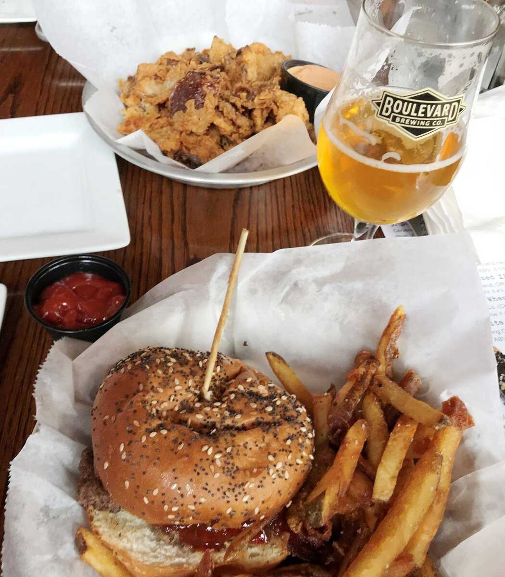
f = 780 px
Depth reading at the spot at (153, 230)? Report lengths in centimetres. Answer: 56.7 cm
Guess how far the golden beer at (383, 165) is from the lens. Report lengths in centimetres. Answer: 43.2 cm
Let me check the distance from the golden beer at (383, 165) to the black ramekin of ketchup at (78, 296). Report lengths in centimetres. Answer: 19.3 cm
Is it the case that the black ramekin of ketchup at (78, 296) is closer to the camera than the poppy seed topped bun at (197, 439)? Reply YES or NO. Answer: NO
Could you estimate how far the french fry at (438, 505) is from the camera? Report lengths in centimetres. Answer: 40.2 cm
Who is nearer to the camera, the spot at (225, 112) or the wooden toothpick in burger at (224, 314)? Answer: the wooden toothpick in burger at (224, 314)
